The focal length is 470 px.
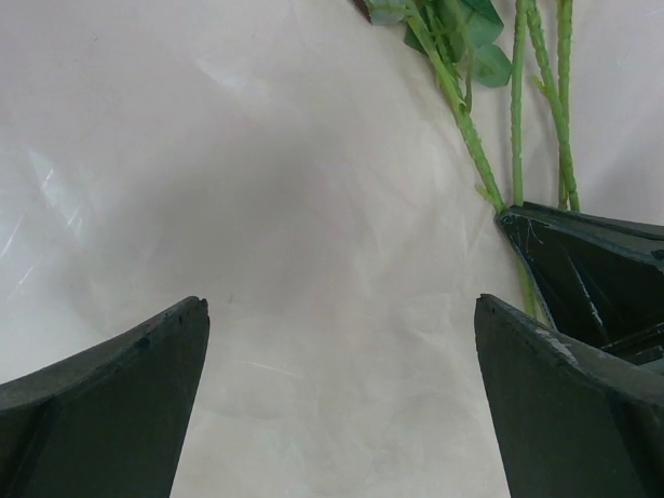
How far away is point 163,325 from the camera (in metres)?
0.116

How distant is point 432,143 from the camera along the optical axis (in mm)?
225

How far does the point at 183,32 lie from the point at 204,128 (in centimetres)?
3.7

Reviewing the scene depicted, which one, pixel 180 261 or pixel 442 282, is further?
pixel 442 282

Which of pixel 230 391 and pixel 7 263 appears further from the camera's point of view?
pixel 230 391

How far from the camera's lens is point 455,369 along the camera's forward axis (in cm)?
24.3

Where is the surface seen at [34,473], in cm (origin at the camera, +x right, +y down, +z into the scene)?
(-4.2, 3.2, 6.7)

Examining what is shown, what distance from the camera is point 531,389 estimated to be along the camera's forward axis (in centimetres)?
10.2

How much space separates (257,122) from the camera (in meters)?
0.194

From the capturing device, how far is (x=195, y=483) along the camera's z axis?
0.653 ft

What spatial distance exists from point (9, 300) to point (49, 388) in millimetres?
112

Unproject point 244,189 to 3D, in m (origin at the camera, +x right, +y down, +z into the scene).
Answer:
(-0.036, -0.025, 0.195)

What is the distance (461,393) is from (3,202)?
0.221 meters

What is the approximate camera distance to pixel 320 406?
21.6cm

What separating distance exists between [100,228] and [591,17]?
27.6cm

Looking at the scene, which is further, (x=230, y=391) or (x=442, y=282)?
(x=442, y=282)

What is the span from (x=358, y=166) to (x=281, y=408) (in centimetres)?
11.5

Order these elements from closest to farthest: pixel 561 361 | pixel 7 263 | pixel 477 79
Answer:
pixel 561 361
pixel 7 263
pixel 477 79

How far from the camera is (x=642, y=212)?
28.6 centimetres

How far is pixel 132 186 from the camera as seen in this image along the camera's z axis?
179 mm

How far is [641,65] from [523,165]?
11.1 centimetres

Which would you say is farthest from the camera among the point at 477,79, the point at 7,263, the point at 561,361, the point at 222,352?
the point at 477,79

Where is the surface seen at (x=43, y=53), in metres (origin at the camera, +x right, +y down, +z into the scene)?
(-0.102, -0.069, 0.166)
